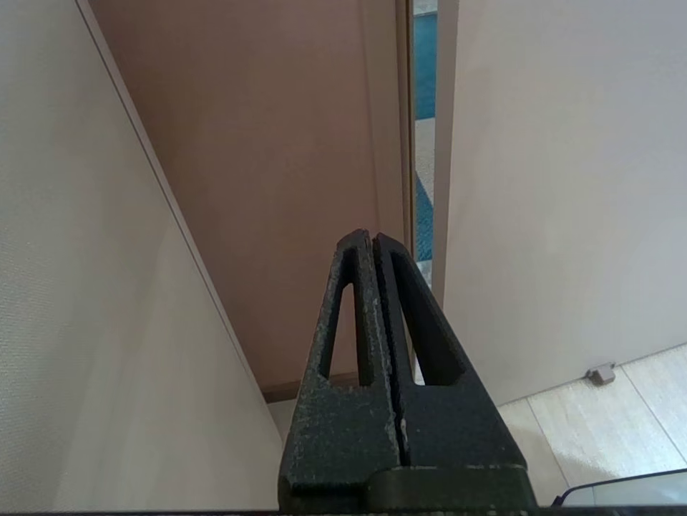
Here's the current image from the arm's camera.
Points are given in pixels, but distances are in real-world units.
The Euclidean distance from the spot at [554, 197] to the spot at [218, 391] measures 450 mm.
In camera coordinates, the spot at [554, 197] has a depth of 553 mm.
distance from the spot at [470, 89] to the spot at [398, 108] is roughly 127 mm
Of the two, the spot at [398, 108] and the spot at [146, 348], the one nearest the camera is the spot at [146, 348].
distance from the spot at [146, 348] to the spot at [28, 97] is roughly 199 mm
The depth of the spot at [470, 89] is 450 mm.
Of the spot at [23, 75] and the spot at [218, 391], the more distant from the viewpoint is the spot at [218, 391].
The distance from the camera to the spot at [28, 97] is 284 mm.
